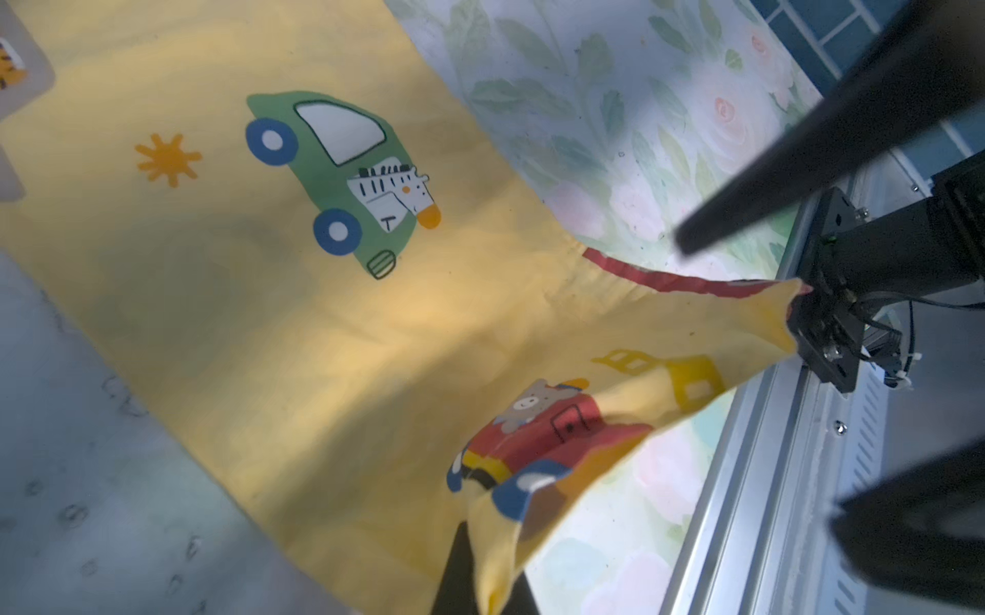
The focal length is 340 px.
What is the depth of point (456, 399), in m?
0.141
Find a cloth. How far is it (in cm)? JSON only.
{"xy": [360, 357], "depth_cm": 13.3}
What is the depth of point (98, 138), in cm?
11.7
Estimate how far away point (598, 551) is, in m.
0.157
